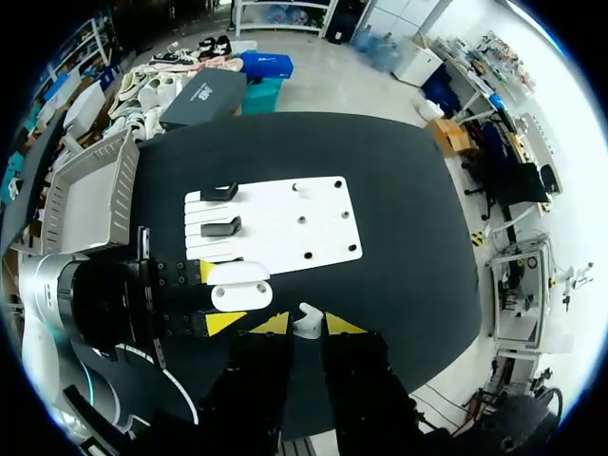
> Before I do anything, I need to know how wide the white board at x=275, y=237 is.
Maybe 16 cm.
